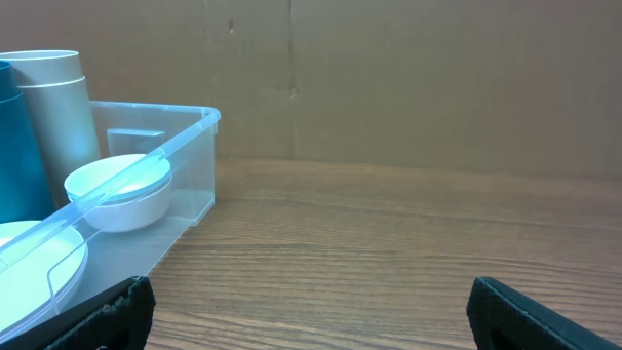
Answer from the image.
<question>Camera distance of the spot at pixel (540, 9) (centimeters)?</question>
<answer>49.4</answer>
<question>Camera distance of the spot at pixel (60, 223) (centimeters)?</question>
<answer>21.4</answer>
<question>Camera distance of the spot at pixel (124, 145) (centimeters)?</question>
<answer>49.1</answer>
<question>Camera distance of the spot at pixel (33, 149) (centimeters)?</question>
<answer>37.4</answer>
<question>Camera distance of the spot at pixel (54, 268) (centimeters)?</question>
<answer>22.3</answer>
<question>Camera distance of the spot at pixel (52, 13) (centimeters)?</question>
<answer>57.6</answer>
